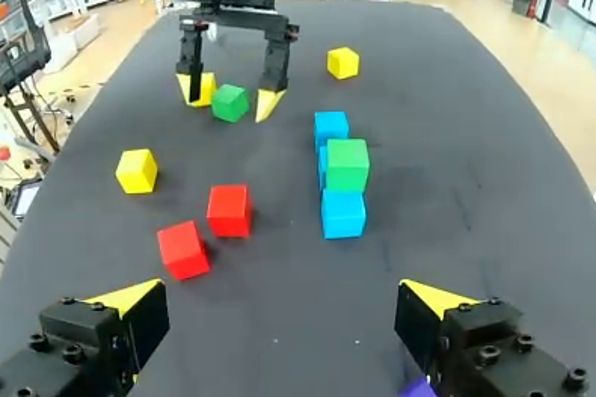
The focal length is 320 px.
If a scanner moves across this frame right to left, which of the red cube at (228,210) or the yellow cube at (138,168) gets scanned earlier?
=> the red cube
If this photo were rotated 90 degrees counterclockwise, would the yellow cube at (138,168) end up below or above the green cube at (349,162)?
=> below
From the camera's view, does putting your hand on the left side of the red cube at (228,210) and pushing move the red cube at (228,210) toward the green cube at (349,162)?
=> yes
